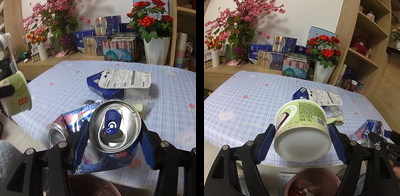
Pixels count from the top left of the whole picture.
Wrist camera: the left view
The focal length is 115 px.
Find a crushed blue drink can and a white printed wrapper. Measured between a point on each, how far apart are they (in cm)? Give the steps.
Crushed blue drink can: at (115, 125), depth ~ 10.4 cm
White printed wrapper: at (126, 79), depth ~ 36.9 cm
Offset across the image ~ 8.7 cm
Depth offset = 36.9 - 10.4 = 26.5 cm
Total distance = sqrt(offset across the image**2 + depth offset**2) = sqrt(8.7**2 + 26.5**2) = 27.9 cm
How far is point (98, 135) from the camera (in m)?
0.10
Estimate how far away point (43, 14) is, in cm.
74.0
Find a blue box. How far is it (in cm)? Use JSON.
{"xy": [105, 88], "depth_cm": 36.3}
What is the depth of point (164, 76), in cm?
50.1
